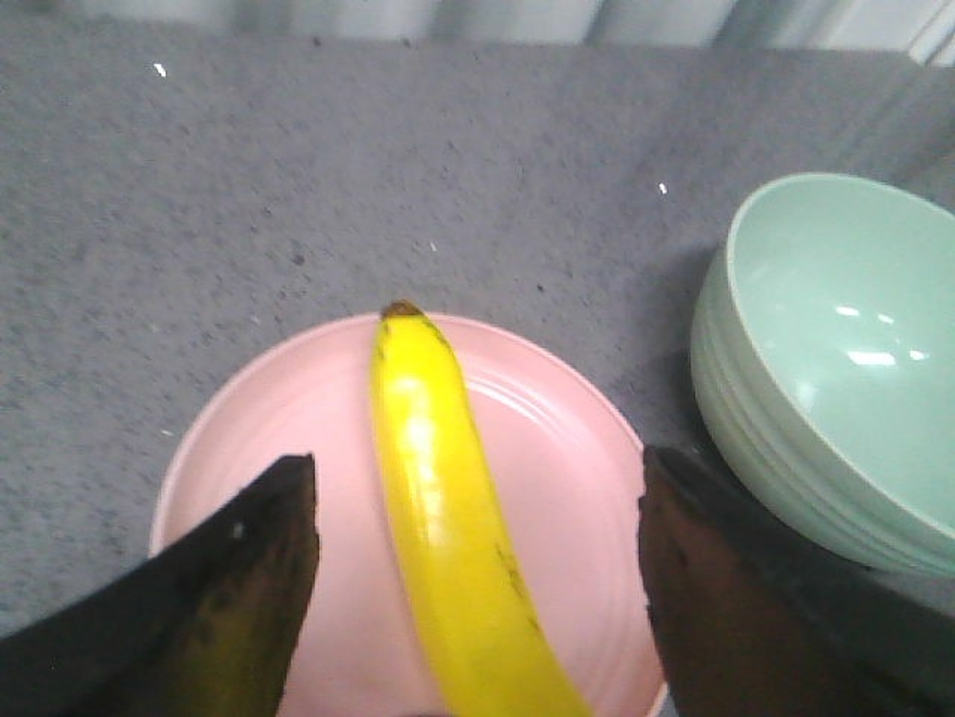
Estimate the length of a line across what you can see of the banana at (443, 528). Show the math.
Actual span ≈ 3.6 cm
Edge pixels: (396, 546), (501, 507)
Span in the image = √((501 − 396)² + (546 − 507)²) = 112 px
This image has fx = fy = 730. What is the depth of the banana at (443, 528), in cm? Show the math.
Depth = focal length × actual span ÷ span in the image = 730 × 3.6 ÷ 112 = 23.5 cm
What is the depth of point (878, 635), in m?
0.06
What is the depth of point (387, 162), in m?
0.42
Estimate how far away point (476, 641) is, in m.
0.22
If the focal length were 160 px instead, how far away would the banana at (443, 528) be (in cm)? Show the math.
Depth = focal length × actual span ÷ span in the image = 160 × 3.6 ÷ 112 = 5.1 cm
